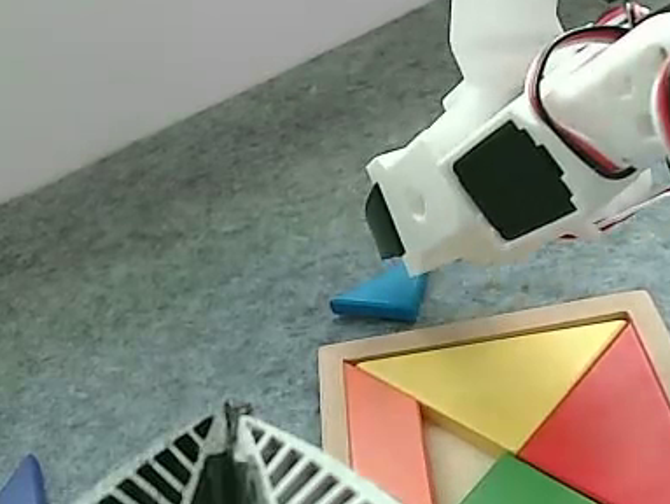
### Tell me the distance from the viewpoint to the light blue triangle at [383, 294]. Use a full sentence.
The depth of the light blue triangle at [383, 294] is 319 mm.

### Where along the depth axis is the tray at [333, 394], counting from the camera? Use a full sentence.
The photo places the tray at [333, 394] at a depth of 282 mm.

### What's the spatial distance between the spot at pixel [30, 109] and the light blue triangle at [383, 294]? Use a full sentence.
The actual distance between the spot at pixel [30, 109] and the light blue triangle at [383, 294] is close to 250 mm.

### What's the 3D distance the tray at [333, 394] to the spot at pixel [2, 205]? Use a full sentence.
The real-world distance between the tray at [333, 394] and the spot at pixel [2, 205] is approximately 273 mm.

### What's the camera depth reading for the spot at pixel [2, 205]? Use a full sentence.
From the viewpoint of this photo, the spot at pixel [2, 205] is 456 mm away.

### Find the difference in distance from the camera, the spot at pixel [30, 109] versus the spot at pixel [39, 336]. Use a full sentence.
From the camera, the spot at pixel [30, 109] is more distant than the spot at pixel [39, 336] by 88 mm.

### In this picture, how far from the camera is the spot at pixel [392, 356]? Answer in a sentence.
The distance between the camera and the spot at pixel [392, 356] comes out to 291 mm.

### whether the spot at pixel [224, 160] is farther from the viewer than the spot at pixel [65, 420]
Yes

